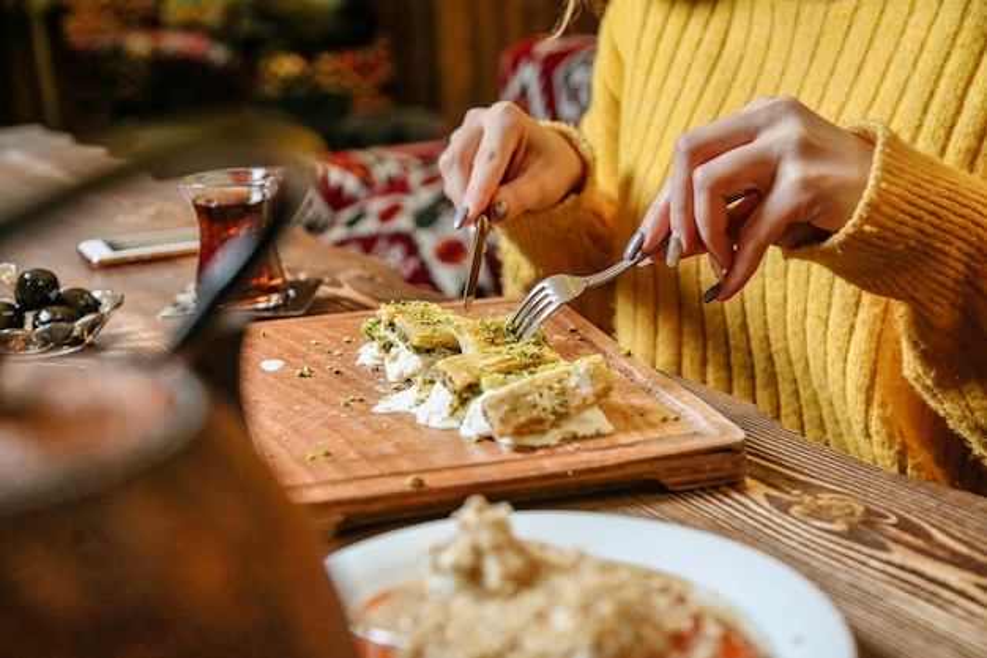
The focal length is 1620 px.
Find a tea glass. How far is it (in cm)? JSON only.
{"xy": [232, 220], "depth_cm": 121.3}
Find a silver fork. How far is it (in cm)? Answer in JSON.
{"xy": [565, 292], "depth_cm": 109.6}
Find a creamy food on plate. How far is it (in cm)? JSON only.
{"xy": [484, 377], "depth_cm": 96.8}
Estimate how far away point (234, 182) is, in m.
1.239
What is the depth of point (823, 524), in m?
0.870
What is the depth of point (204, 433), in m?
0.689
